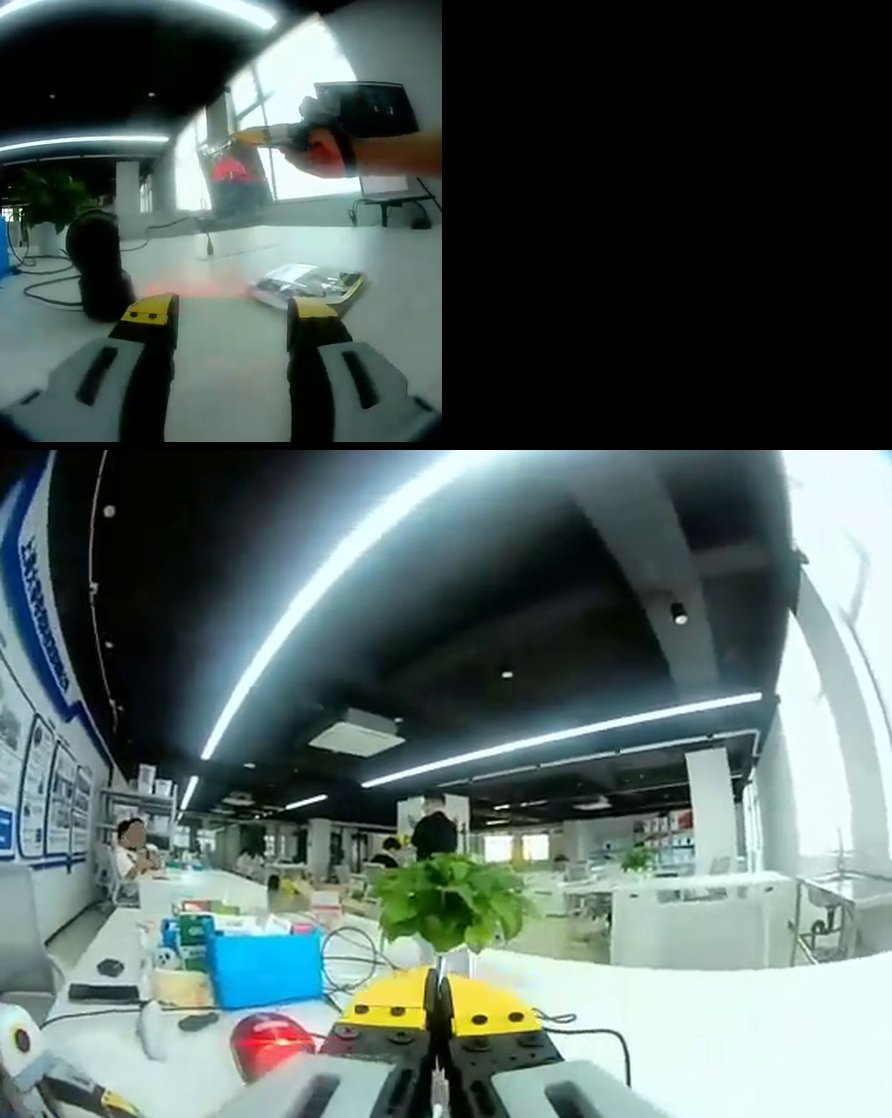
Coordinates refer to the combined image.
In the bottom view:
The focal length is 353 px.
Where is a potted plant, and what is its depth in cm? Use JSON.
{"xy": [456, 901], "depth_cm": 69.4}
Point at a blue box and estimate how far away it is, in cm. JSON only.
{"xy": [266, 968], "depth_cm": 51.9}
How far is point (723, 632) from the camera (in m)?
2.004
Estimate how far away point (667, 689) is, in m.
2.939
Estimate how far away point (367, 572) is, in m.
1.844
